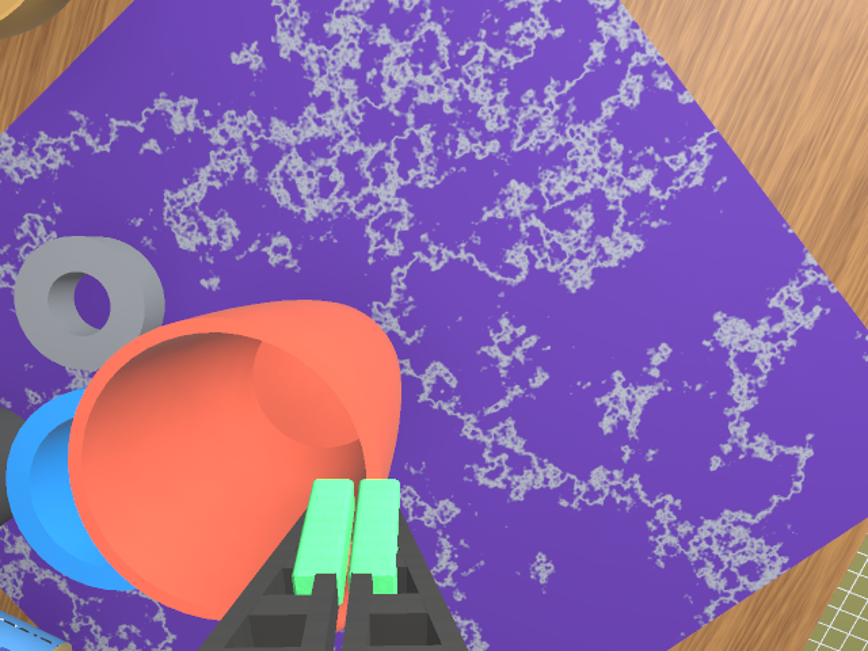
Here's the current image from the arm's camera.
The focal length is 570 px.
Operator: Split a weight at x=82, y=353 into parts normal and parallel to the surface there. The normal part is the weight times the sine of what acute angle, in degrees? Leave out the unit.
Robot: 90
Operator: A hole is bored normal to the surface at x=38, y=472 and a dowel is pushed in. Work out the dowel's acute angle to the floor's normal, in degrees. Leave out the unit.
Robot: 90
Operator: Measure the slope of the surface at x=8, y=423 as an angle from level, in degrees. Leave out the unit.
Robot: 85
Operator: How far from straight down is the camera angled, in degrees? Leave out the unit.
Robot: 9
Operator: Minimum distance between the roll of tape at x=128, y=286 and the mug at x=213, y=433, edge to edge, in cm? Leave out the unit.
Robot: 5
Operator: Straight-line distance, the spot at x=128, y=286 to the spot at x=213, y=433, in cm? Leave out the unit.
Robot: 9
